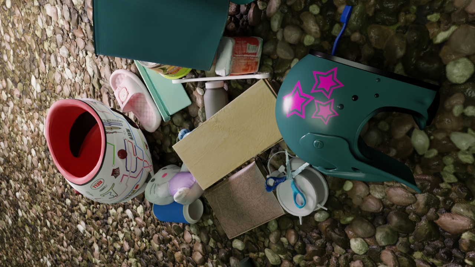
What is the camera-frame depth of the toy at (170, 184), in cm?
91.5
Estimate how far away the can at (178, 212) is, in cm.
98.6
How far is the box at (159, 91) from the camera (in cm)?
92.4
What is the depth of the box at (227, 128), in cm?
73.7
